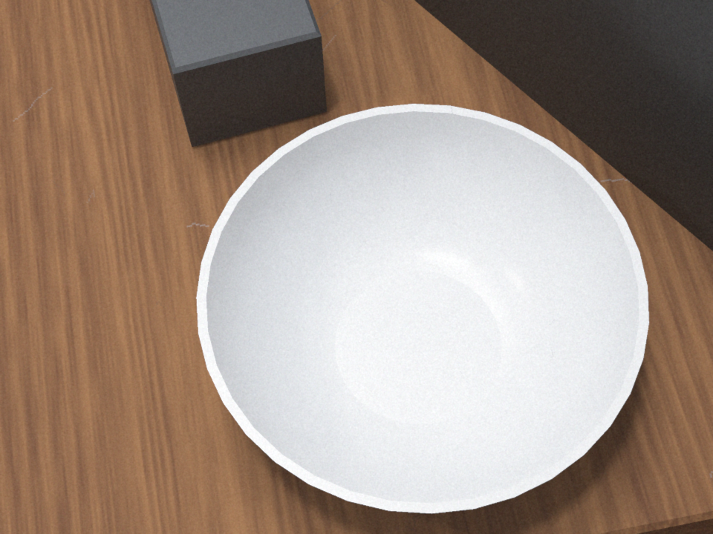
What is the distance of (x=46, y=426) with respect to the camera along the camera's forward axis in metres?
0.43

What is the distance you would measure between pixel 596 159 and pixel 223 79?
0.466ft

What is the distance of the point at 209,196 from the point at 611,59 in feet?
0.51

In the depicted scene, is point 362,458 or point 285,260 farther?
point 285,260

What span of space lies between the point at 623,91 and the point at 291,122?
0.416 feet

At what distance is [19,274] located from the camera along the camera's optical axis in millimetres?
453

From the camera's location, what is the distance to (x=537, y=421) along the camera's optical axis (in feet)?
1.34

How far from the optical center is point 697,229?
1.480ft

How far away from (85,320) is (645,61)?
0.21 meters

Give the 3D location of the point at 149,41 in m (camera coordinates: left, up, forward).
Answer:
(0.082, 0.090, 0.499)

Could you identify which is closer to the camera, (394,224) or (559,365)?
(559,365)

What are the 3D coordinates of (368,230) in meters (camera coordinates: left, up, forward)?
(-0.004, 0.013, 0.447)

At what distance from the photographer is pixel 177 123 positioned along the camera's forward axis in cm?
48.1

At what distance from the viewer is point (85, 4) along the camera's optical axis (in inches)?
19.98

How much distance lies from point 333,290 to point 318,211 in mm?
28

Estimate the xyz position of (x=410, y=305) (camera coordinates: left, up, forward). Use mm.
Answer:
(-19, -13, 440)

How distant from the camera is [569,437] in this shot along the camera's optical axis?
38.7 centimetres

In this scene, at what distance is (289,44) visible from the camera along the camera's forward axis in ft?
1.43

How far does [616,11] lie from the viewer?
40.4cm

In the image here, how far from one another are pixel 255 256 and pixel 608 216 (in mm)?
118
